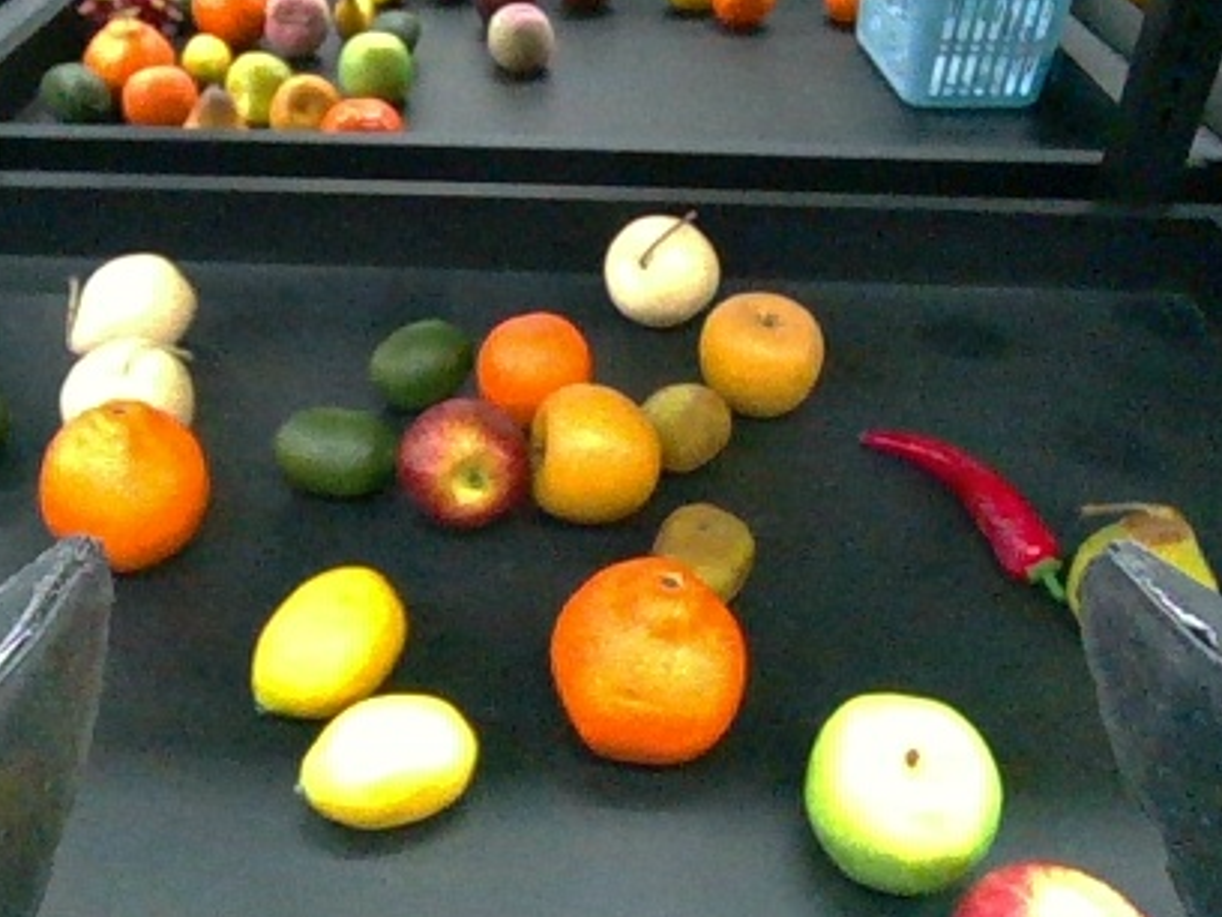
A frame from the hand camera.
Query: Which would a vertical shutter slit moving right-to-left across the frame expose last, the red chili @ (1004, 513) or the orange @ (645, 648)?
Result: the orange
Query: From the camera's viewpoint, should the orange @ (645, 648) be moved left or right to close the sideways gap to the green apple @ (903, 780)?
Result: right
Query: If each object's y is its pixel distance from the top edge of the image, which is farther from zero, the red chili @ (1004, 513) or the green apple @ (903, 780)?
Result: the green apple
